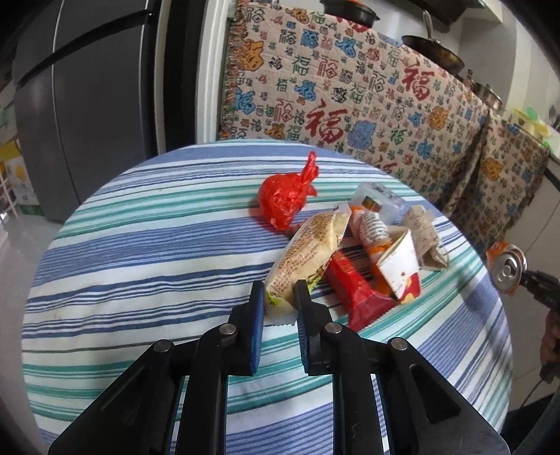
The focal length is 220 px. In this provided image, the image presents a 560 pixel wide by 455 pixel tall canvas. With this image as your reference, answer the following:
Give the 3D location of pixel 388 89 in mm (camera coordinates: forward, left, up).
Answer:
(460, -316, 408)

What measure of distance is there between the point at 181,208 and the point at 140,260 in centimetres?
8.2

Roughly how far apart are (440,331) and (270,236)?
0.217m

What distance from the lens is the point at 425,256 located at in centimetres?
22.4

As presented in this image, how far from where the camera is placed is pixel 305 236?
0.137m

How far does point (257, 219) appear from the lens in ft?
0.785

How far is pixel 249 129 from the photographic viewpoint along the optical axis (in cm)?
55.6

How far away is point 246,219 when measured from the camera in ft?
0.776

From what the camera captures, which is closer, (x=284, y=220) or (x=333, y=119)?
(x=284, y=220)

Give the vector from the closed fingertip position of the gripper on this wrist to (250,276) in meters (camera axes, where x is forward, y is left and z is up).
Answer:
(0.054, 0.024, -0.004)

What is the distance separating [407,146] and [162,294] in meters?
0.773

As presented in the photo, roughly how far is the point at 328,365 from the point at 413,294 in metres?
0.172

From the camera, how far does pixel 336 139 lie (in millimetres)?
587

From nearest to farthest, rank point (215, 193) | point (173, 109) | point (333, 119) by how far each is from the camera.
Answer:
point (215, 193) → point (173, 109) → point (333, 119)

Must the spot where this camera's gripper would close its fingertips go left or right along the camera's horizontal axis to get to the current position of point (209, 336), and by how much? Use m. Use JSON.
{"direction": "left", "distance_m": 0.025}

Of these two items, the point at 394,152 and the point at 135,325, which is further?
the point at 394,152

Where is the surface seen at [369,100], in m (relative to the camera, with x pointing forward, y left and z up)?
(0.492, -0.260, 0.373)

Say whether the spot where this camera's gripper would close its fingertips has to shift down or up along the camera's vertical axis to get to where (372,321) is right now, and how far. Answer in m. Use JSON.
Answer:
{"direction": "down", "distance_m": 0.038}

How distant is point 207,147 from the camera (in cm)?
35.3

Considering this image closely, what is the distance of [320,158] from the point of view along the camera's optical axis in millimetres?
399

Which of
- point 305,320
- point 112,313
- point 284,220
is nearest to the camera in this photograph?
point 305,320

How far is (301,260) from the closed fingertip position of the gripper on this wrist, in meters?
0.023

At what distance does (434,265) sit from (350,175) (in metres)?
0.221

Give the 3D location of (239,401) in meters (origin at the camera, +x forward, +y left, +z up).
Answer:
(0.109, 0.025, -0.112)

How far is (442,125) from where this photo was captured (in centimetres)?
51.8

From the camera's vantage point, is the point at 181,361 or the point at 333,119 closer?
the point at 181,361

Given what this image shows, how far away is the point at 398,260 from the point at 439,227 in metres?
0.242
